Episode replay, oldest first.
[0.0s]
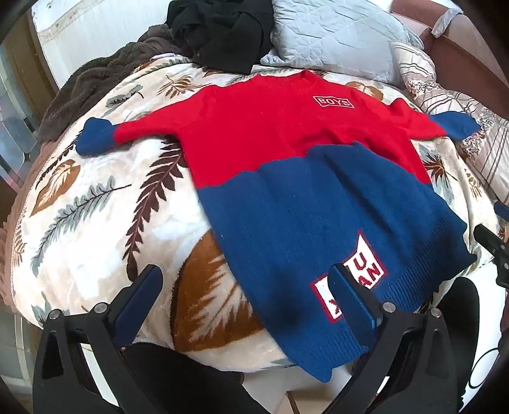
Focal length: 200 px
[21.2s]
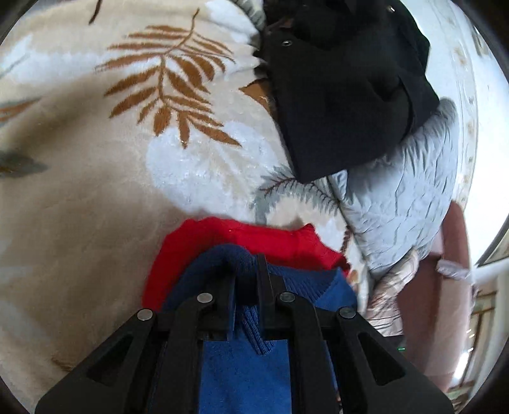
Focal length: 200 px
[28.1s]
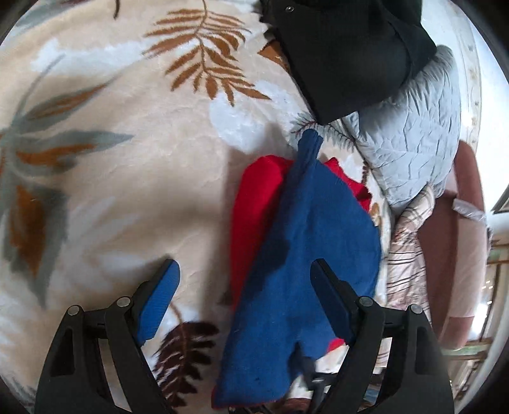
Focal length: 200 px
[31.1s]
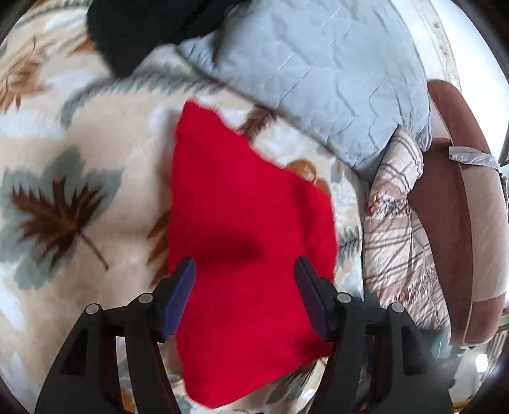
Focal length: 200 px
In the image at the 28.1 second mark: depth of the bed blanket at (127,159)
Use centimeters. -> 9.4
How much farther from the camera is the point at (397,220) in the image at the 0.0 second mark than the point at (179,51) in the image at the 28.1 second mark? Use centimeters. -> 6.2
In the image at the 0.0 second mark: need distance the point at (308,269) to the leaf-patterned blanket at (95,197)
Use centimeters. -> 27.9
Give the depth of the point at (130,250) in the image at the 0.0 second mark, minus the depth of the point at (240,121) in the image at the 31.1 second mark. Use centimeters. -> -7.3
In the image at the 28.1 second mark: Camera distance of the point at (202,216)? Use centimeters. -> 12.8
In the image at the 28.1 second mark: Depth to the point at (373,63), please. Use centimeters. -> 16.2
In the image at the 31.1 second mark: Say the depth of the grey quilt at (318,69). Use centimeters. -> 21.5
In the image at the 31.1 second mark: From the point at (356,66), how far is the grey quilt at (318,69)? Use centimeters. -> 8.1
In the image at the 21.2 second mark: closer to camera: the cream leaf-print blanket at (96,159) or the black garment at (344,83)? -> cream leaf-print blanket
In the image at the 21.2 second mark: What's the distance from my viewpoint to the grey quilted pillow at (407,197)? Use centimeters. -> 27.6
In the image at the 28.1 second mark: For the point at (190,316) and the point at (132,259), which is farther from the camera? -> point at (190,316)
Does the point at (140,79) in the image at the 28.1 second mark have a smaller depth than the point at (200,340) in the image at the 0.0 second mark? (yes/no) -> yes
